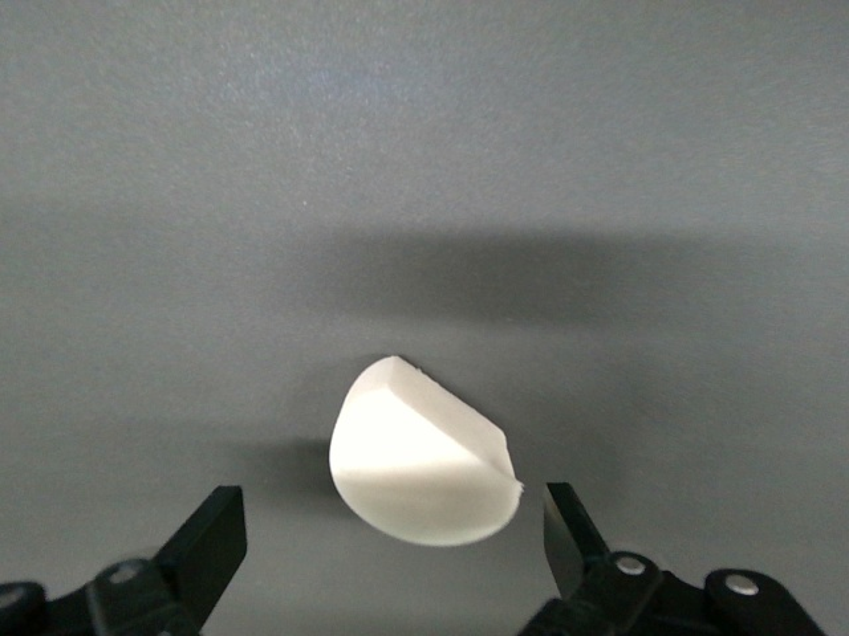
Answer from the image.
- The bun width? (in centimetres) Round it.
- around 6 cm
- Give me the range from the camera to the bun. (in centimetres) Round it.
- around 16 cm
